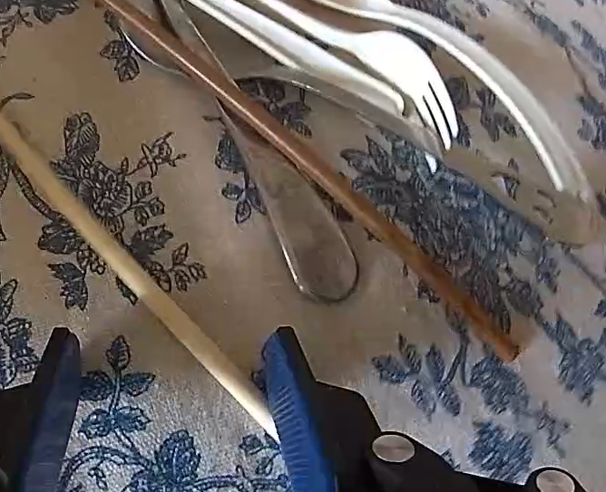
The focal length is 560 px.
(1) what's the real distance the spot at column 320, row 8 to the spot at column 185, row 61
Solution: approximately 0.059 metres
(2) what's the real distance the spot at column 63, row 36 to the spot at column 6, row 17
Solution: approximately 0.024 metres
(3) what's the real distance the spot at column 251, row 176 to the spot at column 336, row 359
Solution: approximately 0.055 metres
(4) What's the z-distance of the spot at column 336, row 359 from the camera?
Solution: approximately 0.137 metres
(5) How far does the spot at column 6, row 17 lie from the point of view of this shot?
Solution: approximately 0.161 metres
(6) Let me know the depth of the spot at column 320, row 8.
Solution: approximately 0.187 metres
